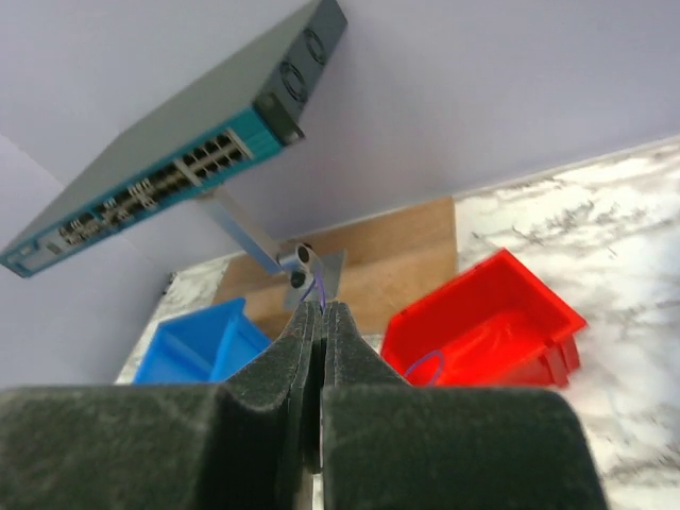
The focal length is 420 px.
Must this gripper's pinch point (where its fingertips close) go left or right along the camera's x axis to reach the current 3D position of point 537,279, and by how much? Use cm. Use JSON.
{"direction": "right", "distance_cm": 18.5}

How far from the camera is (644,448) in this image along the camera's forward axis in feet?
1.070

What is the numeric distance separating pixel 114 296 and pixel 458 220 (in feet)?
2.260

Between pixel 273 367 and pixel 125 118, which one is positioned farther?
pixel 125 118

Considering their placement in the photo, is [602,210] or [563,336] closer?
[563,336]

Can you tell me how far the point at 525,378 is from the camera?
0.356 m

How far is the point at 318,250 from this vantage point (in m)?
0.695

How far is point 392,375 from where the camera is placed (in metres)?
0.083

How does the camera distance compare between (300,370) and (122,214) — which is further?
(122,214)

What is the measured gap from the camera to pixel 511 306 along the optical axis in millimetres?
455

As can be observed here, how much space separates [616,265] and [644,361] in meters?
0.114

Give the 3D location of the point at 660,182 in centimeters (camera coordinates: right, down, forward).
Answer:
(37.2, -8.8, 48.3)

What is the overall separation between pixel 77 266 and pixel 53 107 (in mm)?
288

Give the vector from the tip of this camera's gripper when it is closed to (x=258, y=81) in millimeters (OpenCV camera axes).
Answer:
(-61, -160, 183)

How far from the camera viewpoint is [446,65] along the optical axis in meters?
0.520

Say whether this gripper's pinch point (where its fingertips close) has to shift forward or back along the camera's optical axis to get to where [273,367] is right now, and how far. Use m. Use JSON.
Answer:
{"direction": "back", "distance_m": 0.062}

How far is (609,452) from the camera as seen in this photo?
0.335 meters

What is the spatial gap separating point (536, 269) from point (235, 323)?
0.363 m

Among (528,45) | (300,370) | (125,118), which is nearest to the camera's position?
(300,370)

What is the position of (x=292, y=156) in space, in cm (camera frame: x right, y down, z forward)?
(-8.0, -16.0, 66.3)

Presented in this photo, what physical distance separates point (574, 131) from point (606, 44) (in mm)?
109

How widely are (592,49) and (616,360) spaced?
35.0cm

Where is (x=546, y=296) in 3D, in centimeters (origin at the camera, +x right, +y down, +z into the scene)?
(18.0, 3.5, 36.7)

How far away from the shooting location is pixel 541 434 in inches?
1.22

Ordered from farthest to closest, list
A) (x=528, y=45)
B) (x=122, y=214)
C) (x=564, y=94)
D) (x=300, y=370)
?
(x=564, y=94) → (x=528, y=45) → (x=122, y=214) → (x=300, y=370)

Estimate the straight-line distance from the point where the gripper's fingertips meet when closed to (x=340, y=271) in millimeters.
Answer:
477

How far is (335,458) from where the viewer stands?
0.030 metres
